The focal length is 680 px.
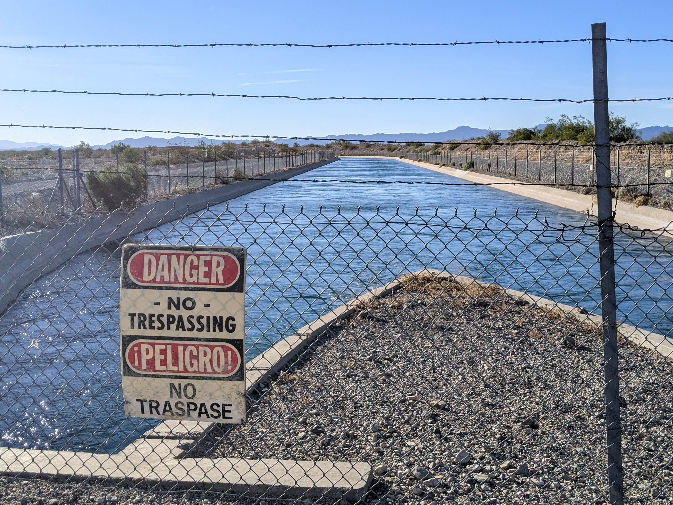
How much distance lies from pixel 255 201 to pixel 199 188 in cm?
308

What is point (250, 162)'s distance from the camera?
77.9 meters

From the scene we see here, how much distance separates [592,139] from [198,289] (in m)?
46.4

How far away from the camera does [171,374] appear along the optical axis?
382cm

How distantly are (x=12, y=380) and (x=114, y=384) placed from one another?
1379mm

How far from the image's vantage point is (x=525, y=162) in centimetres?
5492

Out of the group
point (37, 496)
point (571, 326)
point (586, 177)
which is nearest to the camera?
point (37, 496)

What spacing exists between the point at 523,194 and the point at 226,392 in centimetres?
3898

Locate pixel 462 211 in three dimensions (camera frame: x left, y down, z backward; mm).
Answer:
(-5431, -1762, -29148)

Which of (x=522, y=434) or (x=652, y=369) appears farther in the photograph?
(x=652, y=369)

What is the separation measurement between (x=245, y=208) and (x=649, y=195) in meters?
26.8

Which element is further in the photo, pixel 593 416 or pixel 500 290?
pixel 500 290

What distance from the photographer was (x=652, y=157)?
130ft

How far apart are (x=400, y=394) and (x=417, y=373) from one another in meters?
0.67

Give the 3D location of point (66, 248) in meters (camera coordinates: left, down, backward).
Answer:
(5.18, -0.08, -13.04)

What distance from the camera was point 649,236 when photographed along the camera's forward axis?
22.7m

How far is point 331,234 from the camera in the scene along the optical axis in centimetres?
2106

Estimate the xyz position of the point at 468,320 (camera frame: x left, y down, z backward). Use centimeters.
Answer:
(-184, 94, -942)

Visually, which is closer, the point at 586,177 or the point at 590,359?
the point at 590,359

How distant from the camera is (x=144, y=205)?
20.9m

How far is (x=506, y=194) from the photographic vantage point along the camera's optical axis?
138 ft

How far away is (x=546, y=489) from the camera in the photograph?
452 centimetres

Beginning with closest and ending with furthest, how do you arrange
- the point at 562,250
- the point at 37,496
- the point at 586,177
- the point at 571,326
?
the point at 37,496
the point at 571,326
the point at 562,250
the point at 586,177
